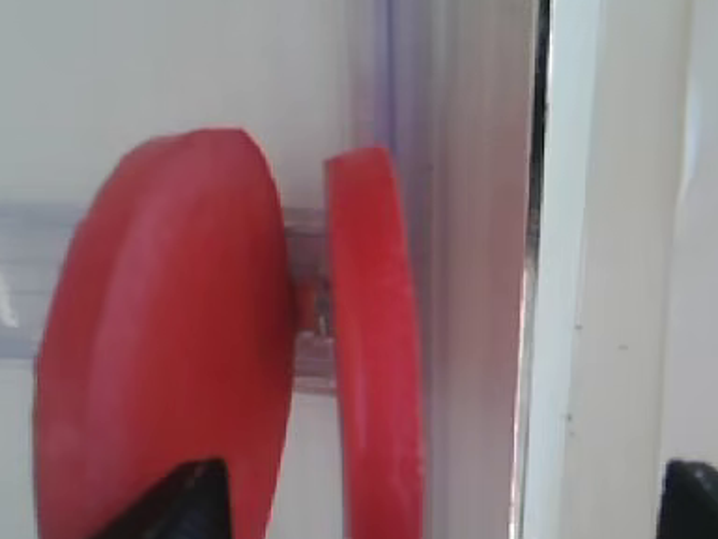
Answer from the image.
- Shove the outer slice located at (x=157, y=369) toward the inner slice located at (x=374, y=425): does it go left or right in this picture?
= right
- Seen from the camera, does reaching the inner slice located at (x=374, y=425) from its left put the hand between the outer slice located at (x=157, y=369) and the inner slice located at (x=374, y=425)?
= yes
